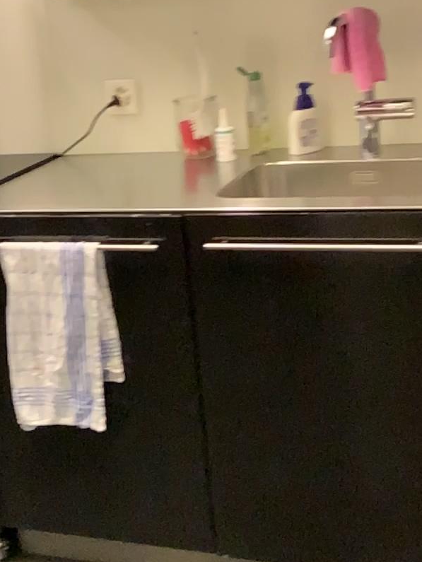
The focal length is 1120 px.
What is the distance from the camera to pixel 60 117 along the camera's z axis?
2.96 metres

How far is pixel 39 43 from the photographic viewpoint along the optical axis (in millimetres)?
2916

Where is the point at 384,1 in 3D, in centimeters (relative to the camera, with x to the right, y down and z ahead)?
(39, -64, 261)

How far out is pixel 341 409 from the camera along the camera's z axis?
7.52 ft

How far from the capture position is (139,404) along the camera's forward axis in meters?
2.43

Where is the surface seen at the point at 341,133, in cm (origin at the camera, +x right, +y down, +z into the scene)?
(31, -35, 271)

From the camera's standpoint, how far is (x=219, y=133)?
9.20ft

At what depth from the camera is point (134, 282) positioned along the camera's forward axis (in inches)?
92.4

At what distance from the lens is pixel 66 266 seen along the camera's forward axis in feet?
7.70

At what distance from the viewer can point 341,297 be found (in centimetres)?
222

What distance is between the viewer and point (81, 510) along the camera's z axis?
260 cm
